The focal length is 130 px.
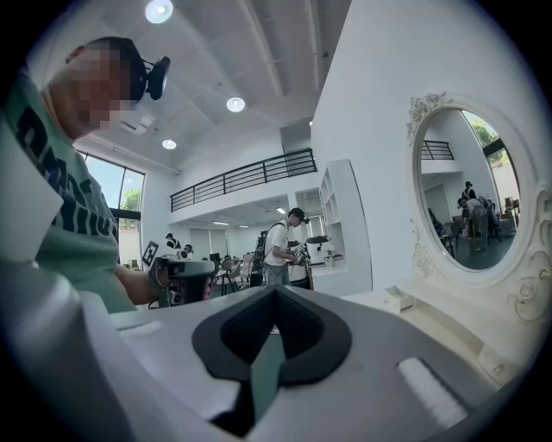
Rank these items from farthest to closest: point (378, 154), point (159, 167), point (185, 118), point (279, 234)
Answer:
point (159, 167)
point (185, 118)
point (279, 234)
point (378, 154)

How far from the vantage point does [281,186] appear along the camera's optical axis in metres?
3.601

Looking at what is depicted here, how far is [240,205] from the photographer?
3.995 m

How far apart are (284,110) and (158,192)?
569.1 centimetres

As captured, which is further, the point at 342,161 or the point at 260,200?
the point at 260,200

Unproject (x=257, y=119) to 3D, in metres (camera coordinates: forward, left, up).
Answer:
(3.867, 0.652, 3.499)

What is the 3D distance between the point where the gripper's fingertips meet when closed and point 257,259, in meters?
1.691

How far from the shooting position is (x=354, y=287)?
110.3cm

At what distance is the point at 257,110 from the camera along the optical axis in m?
3.754

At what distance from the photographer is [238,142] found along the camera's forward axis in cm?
419.0

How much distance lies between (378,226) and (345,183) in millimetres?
532

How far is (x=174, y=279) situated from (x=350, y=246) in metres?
1.318

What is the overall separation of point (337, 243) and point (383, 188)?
3.753 feet

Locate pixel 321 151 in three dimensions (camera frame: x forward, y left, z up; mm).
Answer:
(2314, -883, 1345)

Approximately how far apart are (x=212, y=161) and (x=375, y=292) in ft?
17.888

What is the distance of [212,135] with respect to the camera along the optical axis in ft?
13.790

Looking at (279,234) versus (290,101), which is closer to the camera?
(279,234)

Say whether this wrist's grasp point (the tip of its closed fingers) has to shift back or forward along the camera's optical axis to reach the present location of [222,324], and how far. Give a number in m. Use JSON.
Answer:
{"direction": "back", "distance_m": 0.053}

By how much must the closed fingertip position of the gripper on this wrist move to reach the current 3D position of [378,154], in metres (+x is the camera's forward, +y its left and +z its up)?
(0.581, -0.688, 0.488)

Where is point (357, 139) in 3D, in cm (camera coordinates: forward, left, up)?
(89.4, -68.5, 68.0)

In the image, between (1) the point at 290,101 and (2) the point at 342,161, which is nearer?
(2) the point at 342,161

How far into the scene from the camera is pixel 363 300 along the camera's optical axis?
57.5cm

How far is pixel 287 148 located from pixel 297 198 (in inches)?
75.16

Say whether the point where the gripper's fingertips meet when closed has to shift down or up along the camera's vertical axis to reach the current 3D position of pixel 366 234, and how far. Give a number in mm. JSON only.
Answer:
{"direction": "down", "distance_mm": 85}

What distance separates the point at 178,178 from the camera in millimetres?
4735

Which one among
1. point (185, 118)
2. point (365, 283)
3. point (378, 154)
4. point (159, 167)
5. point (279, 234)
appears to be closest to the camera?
point (378, 154)

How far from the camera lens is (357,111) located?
0.733 metres
